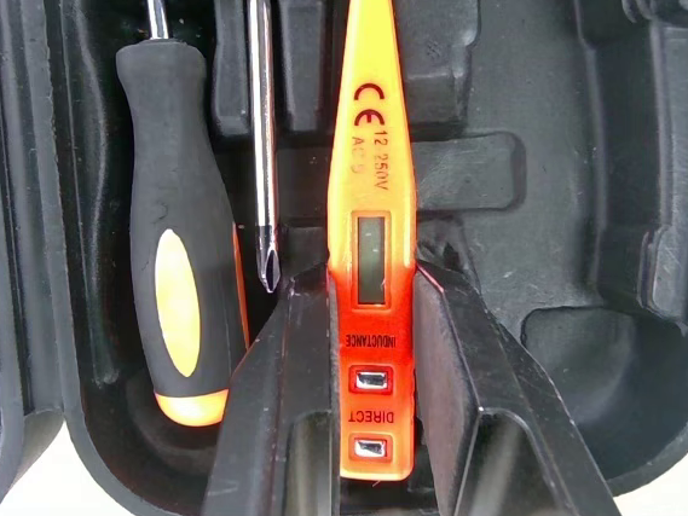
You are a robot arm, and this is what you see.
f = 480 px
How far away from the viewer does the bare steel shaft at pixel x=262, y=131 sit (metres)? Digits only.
0.101
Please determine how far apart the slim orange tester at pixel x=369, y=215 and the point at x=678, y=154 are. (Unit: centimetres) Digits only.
6.8
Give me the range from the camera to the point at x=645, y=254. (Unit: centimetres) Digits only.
10.7
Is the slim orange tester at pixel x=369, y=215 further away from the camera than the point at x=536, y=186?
No
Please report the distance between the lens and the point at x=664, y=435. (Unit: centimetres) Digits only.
10.3
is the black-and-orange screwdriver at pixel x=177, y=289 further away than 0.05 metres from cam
Yes
